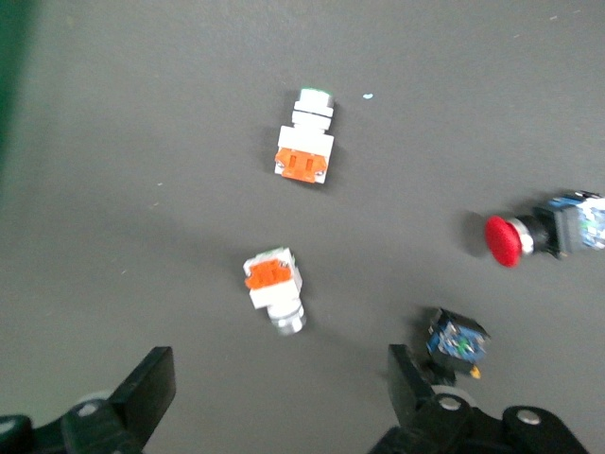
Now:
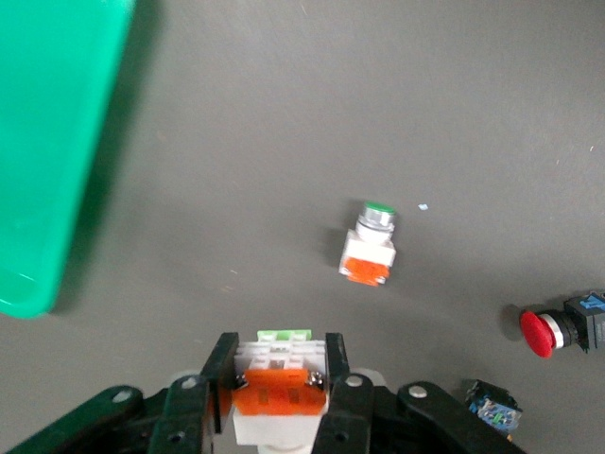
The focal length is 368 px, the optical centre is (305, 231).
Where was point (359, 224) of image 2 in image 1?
[294, 112]
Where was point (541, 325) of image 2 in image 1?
[506, 229]
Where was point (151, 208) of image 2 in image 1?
[64, 111]
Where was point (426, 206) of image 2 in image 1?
[370, 96]
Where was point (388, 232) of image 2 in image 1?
[327, 117]
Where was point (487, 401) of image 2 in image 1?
[450, 328]
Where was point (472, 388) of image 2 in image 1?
[435, 316]
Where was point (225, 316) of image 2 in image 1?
[152, 240]
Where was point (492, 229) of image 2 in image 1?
[445, 121]
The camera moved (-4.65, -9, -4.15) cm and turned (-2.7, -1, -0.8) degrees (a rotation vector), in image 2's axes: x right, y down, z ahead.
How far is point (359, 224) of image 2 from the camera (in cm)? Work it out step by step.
Match in image 1: (294, 112)
Lens distortion: small
Without the rotation = (294, 112) rotated by (2.7, 1, 0.8) degrees = (302, 92)
Parallax in y = 92 - 224 = -132 px
Pixels from centre = 92 - 231 = -139 px
Depth = (focal length · move down - pixels from centre · move ahead) / parallax = (368 · (-9) - (-139) · (-4.15)) / (-132) = (-3312 - 576.85) / (-132) = -3888.85 / (-132) = 29.5 cm
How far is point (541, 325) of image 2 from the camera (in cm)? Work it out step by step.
Match in image 1: (506, 229)
Lens distortion: small
Without the rotation = (506, 229) rotated by (2.7, 1, 0.8) degrees = (515, 214)
Parallax in y = 214 - 325 = -111 px
Pixels from centre = 214 - 231 = -17 px
Depth = (focal length · move down - pixels from centre · move ahead) / parallax = (368 · (-9) - (-17) · (-4.15)) / (-111) = (-3312 - 70.55) / (-111) = -3382.55 / (-111) = 30.5 cm
